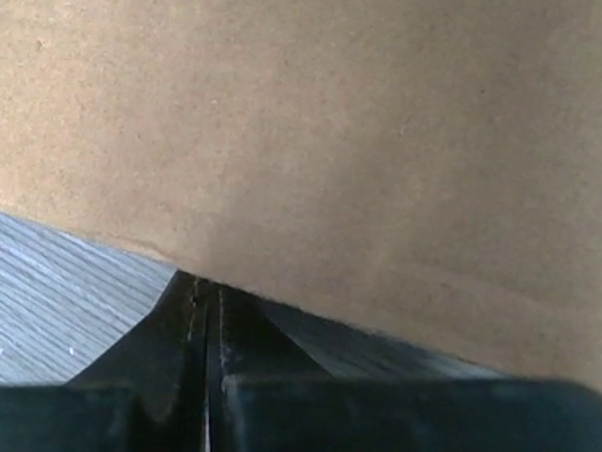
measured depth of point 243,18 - 9.1 centimeters
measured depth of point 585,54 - 8.7 centimeters
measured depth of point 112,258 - 16.1 centimeters
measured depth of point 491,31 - 8.9 centimeters
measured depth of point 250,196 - 9.3 centimeters
